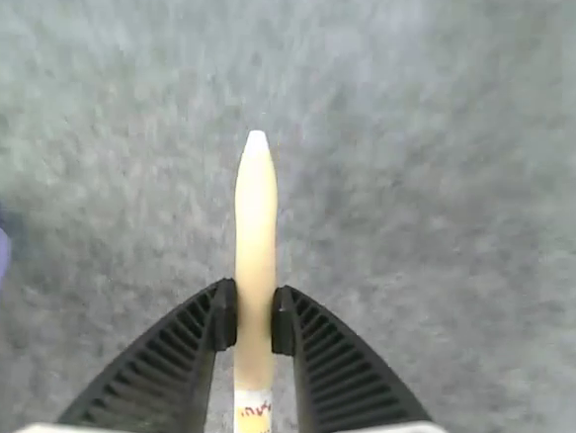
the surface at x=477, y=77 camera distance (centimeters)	18
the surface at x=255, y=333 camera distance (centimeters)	13
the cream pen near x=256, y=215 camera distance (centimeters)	12
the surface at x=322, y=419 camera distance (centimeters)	8
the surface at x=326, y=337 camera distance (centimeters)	11
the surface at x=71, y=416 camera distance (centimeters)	7
